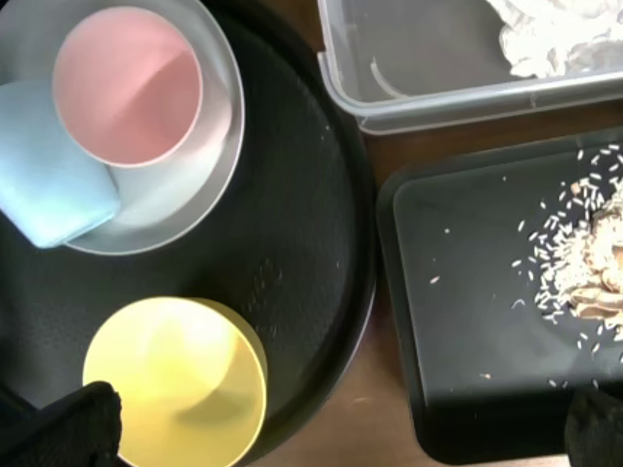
**Under 10 cm from the camera, the point at 607,137? Format: JSON**
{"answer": false}

**The point at 57,466 is how far from the point at 543,166? Report lengths in cm. No need to be exact. Format: JSON**
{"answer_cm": 29}

**Where along the depth axis is the point at 215,295, counting from the camera? Report lengths in cm. No need to be exact. Format: JSON**
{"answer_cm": 33}

**distance camera the point at 414,238
Report lengths in cm. No need to be exact. Format: JSON**
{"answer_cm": 31}

**depth of the point at 102,189
Report lengths in cm. No need to be exact. Format: JSON**
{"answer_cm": 30}

**What's the depth of the point at 590,65 in this frame? Report lengths in cm. No need to be exact. Format: JSON**
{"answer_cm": 26}

